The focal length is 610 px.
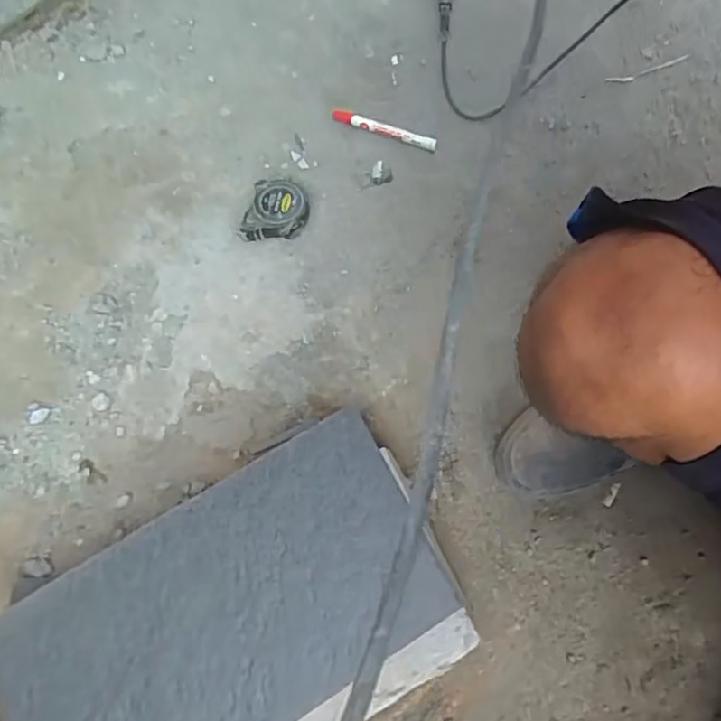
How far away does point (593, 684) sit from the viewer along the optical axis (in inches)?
25.04

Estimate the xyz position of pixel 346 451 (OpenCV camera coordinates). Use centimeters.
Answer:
(-1.0, 8.7, 64.0)

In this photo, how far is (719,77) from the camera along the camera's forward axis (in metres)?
0.751

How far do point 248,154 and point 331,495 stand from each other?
0.463 m

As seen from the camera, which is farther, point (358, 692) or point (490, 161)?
point (490, 161)

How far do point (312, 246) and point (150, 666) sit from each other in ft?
1.500

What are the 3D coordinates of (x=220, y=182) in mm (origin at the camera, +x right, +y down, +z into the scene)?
(-181, -236, 810)

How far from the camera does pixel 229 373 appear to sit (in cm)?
75.6

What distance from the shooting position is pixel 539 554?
2.191 ft

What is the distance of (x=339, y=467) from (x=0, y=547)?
39.2 cm

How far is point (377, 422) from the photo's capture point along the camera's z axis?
0.731 meters

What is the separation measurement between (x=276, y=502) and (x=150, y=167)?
0.474 metres

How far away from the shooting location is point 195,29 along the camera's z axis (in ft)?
2.877

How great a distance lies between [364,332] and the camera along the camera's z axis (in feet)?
2.451

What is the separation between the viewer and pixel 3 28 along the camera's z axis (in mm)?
887

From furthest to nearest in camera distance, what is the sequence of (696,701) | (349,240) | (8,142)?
1. (8,142)
2. (349,240)
3. (696,701)

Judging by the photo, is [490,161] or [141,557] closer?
[141,557]

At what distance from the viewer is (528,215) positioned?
76.2 centimetres

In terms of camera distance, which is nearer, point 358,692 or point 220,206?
point 358,692

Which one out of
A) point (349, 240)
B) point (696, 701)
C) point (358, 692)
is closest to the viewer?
point (358, 692)

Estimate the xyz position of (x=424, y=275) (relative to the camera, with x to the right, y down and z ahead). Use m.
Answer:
(0.081, -0.108, 0.751)

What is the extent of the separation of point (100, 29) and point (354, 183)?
46.7 centimetres

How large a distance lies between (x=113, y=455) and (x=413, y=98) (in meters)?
0.574
